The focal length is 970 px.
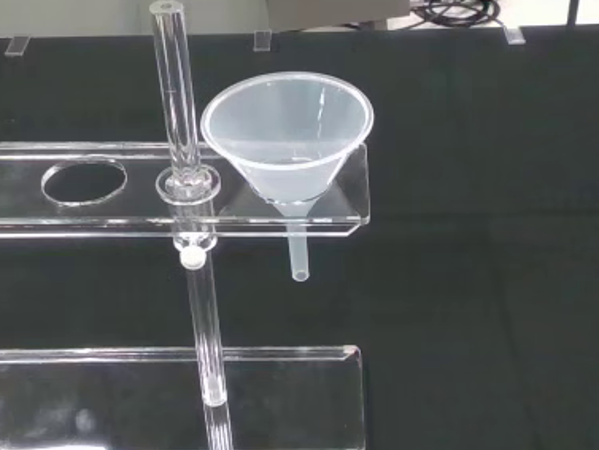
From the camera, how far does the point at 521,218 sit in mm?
798

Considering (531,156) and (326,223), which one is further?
(531,156)

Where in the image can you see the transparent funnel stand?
(97, 406)

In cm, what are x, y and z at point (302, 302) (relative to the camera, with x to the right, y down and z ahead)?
(0.2, 5.9, 72.4)

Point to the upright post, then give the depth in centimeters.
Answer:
(178, 99), 49.7 centimeters

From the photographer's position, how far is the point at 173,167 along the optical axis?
524mm

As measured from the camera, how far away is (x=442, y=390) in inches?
25.67

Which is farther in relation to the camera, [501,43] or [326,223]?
[501,43]

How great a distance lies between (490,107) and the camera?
0.936m

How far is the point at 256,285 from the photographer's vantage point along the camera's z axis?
2.427ft

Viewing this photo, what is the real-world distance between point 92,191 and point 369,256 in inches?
10.81

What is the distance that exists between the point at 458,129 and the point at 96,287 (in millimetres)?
371

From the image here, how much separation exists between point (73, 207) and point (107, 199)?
0.70 inches

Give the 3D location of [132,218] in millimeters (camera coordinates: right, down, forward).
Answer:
(-87, -3, 509)

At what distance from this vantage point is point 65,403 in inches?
25.63

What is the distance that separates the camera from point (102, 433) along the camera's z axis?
0.630 metres

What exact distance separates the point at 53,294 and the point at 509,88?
491 millimetres

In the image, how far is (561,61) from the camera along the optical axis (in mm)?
1003

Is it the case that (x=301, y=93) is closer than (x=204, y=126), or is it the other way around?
(x=204, y=126)
